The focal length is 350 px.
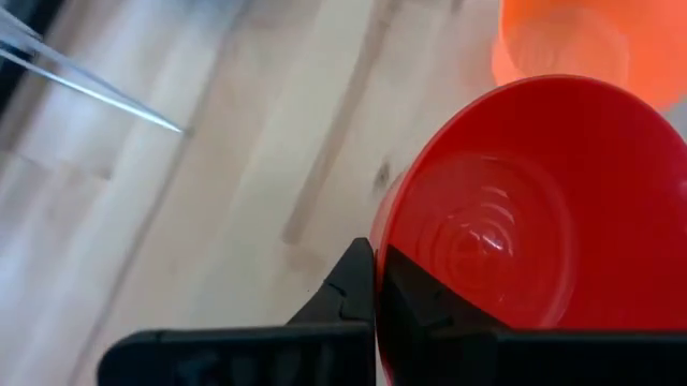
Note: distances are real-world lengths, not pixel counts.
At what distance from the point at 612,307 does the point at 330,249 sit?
0.508 feet

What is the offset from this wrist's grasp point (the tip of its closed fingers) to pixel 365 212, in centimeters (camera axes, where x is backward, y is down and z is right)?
(-13.0, -0.8, 0.3)

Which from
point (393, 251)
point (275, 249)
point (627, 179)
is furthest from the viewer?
point (275, 249)

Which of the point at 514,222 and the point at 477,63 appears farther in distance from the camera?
the point at 477,63

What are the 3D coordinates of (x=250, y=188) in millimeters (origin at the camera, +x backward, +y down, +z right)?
(-244, -6, -67)

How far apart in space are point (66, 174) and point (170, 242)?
94 millimetres

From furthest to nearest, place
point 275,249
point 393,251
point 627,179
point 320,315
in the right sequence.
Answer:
point 275,249
point 627,179
point 393,251
point 320,315

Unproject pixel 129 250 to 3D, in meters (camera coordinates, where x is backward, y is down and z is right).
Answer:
(-0.241, 0.038, -0.152)

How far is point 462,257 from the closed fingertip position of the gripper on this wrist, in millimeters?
46

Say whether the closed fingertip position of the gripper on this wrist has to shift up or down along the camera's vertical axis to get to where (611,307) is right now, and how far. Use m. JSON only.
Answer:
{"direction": "down", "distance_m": 0.023}

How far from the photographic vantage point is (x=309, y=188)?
0.796 ft

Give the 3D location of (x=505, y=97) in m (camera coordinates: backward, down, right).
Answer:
(-0.112, -0.032, 0.052)

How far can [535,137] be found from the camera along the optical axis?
0.129 metres

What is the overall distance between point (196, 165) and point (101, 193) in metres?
0.072

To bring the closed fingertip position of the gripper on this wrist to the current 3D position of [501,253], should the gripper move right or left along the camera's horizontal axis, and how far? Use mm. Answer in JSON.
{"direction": "right", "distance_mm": 53}

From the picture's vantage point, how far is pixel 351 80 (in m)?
0.251

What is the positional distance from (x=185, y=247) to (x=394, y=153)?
0.524ft

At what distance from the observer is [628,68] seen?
238 millimetres

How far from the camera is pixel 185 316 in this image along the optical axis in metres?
0.235

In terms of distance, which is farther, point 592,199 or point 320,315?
point 592,199

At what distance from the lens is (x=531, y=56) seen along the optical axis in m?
0.244

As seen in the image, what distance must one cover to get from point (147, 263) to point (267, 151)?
114 millimetres

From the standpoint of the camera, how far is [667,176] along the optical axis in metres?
0.118

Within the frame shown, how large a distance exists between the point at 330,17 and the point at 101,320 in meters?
0.269

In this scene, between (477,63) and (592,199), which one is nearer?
(592,199)

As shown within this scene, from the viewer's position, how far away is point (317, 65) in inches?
9.97

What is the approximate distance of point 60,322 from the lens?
23.7 centimetres
